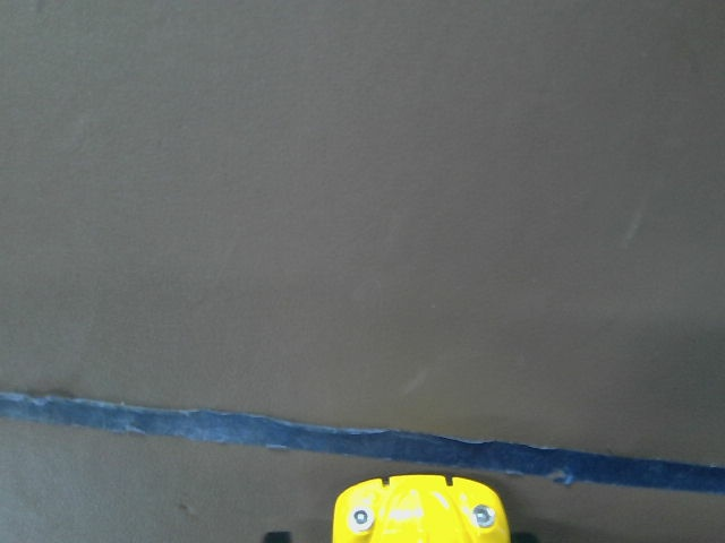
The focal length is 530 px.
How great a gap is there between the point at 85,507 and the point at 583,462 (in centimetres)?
14.6

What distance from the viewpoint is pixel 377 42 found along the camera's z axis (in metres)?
0.127

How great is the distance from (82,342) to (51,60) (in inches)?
2.83

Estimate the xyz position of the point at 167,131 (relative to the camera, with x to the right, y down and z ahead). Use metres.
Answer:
(-0.049, -0.035, 0.131)

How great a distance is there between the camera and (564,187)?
0.135 m

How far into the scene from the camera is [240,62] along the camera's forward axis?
5.01 inches

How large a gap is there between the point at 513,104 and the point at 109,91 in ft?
0.325

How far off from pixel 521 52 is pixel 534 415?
97mm

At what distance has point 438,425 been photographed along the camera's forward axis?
15.0 centimetres

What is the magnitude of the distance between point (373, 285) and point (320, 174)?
32 mm

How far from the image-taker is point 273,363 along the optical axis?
0.475 ft

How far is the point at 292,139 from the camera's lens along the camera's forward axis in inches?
5.18

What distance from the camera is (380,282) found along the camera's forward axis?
0.459ft

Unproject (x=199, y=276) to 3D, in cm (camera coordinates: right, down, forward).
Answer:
(-4.3, 0.1, 13.9)

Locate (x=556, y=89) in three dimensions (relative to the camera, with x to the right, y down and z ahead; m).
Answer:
(0.048, -0.045, 0.130)

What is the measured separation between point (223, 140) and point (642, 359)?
0.415 ft

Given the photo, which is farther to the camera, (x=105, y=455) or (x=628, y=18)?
(x=105, y=455)

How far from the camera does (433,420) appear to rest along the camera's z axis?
14.9 centimetres

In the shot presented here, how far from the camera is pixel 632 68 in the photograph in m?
0.129
